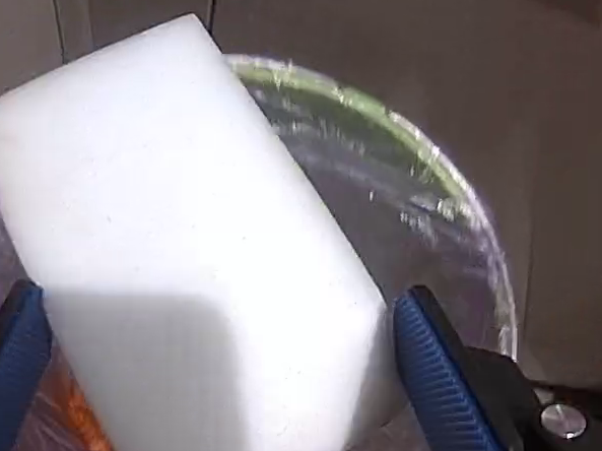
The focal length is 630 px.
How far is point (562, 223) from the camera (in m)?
0.445
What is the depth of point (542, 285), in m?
0.556
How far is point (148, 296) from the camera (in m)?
0.112
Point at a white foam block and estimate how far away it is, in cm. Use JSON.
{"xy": [216, 317], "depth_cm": 11.1}
